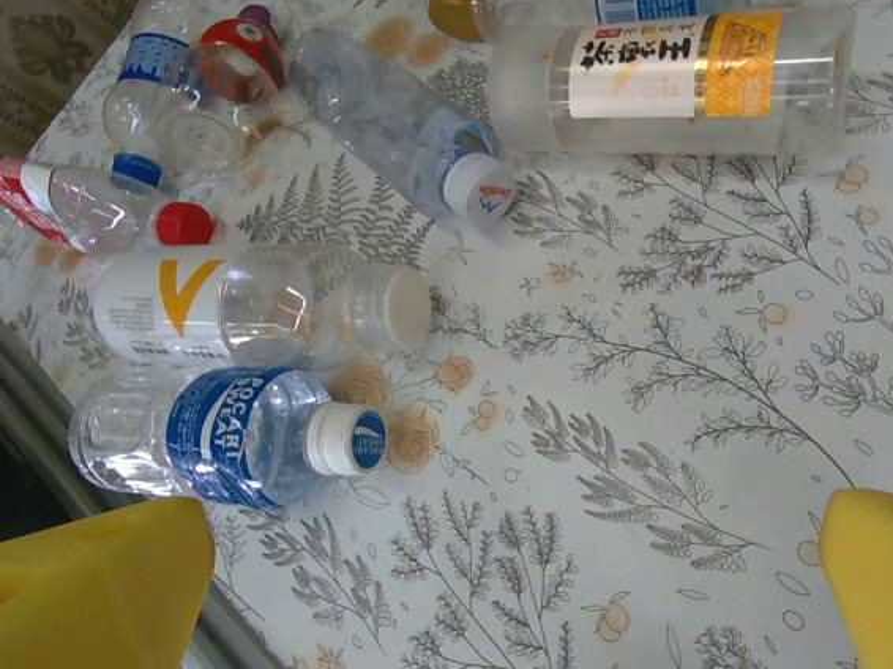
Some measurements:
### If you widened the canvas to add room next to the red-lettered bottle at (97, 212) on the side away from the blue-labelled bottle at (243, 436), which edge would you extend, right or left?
left

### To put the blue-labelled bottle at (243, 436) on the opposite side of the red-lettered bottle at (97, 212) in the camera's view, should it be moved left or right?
left

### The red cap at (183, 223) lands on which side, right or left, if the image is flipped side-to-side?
right

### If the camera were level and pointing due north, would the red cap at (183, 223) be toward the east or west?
west

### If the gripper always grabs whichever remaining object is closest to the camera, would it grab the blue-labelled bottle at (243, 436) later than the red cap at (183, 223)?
no

